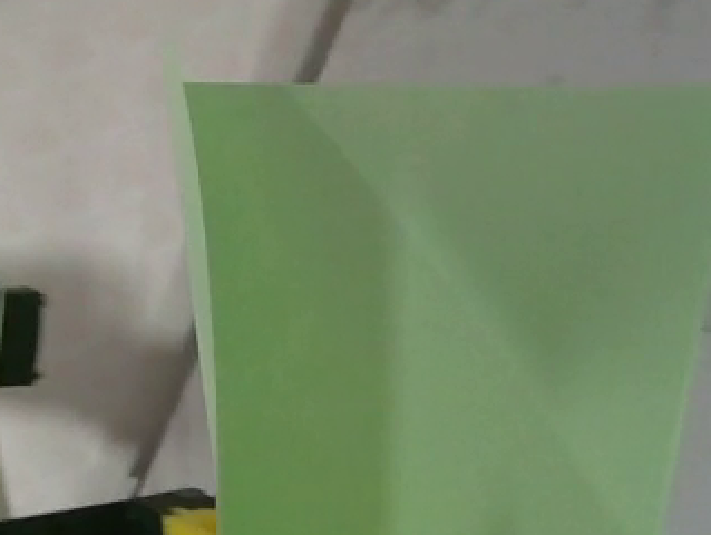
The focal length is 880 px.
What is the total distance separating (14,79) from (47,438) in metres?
0.281

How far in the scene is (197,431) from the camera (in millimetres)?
592

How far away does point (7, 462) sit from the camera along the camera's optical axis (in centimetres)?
66.3

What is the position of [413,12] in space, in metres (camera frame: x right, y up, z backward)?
(0.032, 0.148, -0.519)

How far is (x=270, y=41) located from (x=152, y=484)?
343 mm

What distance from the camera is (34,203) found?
0.617 metres

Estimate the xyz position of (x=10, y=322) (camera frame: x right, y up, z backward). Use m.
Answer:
(-0.076, -0.012, -0.186)

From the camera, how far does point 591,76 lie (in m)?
0.375

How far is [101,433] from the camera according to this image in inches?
27.11

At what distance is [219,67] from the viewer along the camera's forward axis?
0.650 m

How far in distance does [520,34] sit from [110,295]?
0.378 m

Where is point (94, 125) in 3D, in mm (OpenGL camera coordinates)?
(-190, 104, -621)

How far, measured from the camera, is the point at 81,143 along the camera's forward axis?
24.42 inches

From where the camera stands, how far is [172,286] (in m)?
0.682

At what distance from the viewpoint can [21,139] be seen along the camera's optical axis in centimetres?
60.0
